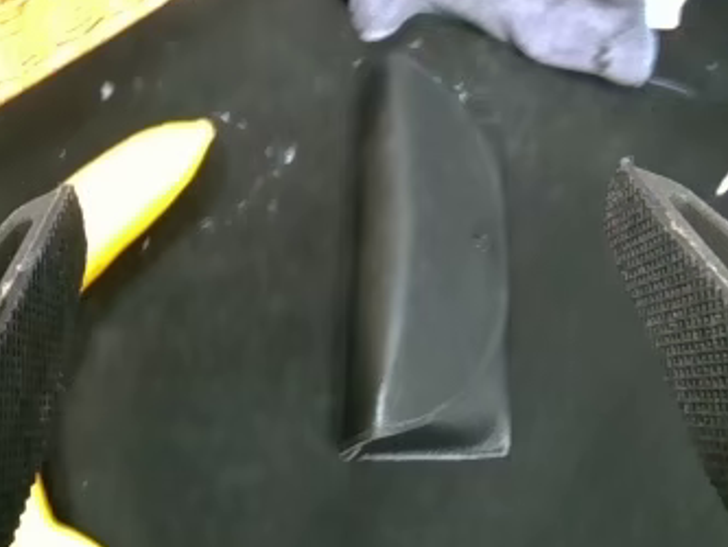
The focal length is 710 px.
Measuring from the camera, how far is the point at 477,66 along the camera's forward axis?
37.6 cm

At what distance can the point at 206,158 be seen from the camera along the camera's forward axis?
31.6cm

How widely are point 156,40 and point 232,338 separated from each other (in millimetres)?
154

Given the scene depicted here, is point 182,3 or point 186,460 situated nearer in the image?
point 186,460

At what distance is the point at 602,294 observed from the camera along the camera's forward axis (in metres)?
0.345

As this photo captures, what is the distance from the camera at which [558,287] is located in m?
0.340

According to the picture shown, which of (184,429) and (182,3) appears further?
(182,3)

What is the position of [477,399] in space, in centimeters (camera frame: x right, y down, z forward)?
(4.4, 4.9, 29.1)

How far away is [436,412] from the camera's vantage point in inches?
10.60

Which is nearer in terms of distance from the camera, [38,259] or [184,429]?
[38,259]

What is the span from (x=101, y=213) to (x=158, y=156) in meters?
0.035

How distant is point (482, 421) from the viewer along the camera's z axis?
295 millimetres

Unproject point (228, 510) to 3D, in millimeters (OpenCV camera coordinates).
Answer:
(-51, 89, 268)

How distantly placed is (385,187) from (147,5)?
15.4cm

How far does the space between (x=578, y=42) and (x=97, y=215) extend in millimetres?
266

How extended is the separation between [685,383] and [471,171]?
21.7cm

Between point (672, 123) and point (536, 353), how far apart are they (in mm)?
162

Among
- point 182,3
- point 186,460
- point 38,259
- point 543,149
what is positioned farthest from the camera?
point 543,149

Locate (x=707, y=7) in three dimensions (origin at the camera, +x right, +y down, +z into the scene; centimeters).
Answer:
(20.5, -16.0, 43.5)

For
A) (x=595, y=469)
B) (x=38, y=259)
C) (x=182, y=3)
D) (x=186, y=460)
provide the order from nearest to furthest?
(x=38, y=259), (x=186, y=460), (x=595, y=469), (x=182, y=3)

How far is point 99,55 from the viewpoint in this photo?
322 millimetres

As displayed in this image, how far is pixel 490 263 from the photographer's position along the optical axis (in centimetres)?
30.3

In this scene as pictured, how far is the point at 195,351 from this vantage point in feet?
0.936
